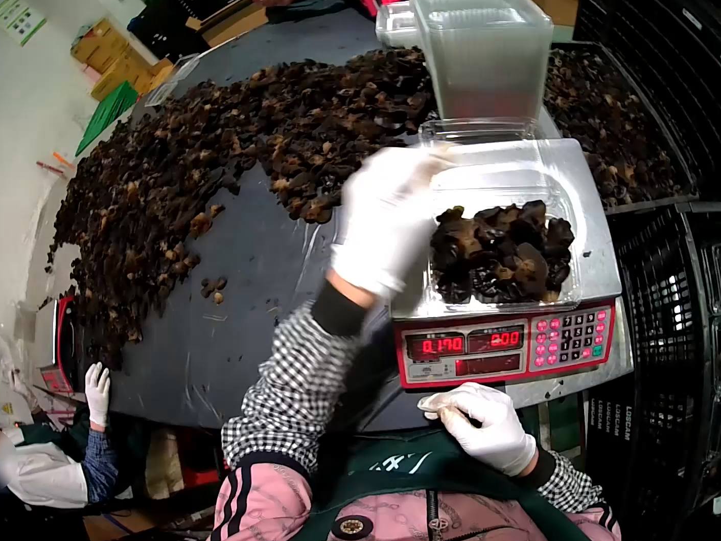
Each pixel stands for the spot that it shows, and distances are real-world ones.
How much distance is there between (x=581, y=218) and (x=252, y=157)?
61.9 centimetres

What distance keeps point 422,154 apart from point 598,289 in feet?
0.854

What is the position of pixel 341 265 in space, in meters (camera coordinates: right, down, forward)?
(-0.016, -0.004, 0.269)

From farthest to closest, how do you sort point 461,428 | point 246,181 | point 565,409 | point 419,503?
point 565,409
point 246,181
point 461,428
point 419,503

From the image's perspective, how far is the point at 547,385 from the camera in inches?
14.50

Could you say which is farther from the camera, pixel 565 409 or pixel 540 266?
pixel 565 409

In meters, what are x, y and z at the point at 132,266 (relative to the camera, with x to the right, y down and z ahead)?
(-0.524, -0.009, 0.581)

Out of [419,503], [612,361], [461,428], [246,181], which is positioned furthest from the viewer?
[246,181]

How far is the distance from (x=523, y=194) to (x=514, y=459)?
30.3 centimetres

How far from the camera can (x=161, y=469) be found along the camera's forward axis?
2.405 ft

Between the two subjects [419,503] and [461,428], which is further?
[461,428]

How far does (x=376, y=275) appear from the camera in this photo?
25.3 cm

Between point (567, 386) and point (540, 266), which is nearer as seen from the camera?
point (540, 266)

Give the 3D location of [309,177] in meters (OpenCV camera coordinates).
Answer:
(-0.091, -0.166, 0.539)

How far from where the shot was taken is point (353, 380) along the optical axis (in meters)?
0.448

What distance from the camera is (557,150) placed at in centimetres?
34.1

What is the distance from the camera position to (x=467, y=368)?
372 mm

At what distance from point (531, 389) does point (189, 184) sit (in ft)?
2.570

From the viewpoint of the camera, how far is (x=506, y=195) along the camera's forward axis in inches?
13.40

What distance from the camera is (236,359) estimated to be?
1.662 ft

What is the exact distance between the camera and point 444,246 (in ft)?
1.004

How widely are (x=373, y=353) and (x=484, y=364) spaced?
0.540 feet

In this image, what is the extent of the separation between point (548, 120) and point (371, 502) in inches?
26.10
